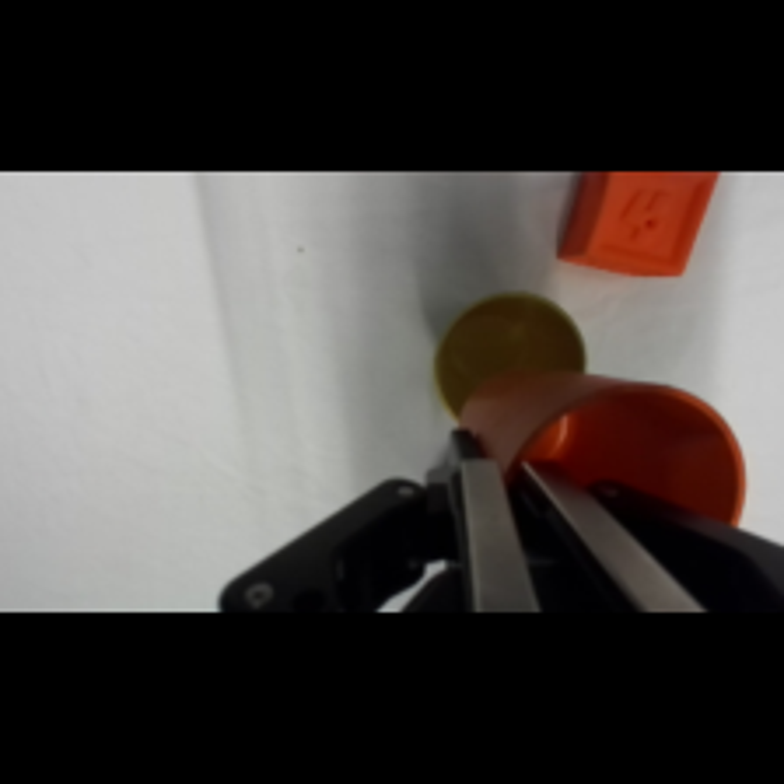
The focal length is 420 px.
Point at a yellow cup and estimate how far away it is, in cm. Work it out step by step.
Pixel: (509, 351)
Opposite edges: (434, 370), (572, 320)
Size in pixels = sqrt((572 - 434)^2 + (370 - 320)^2) = 147 px
Physical size ≈ 7.4 cm
Depth = focal length * physical size / size in pixels = 420 * 7.4 / 147 = 21.1 cm
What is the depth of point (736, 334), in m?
0.282
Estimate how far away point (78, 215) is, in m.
0.299
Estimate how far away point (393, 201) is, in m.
0.280
